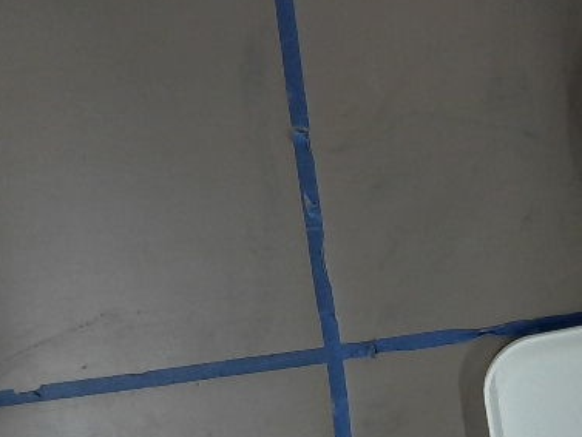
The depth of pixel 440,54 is 40.5 cm.
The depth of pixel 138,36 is 41.0 cm.
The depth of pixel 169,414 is 43.5 cm.
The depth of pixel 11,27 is 41.2 cm.
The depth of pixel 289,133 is 41.3 cm.
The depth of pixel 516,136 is 40.9 cm.
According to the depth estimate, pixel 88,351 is 43.1 cm from the camera.
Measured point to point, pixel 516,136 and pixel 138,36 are 21.8 cm apart.
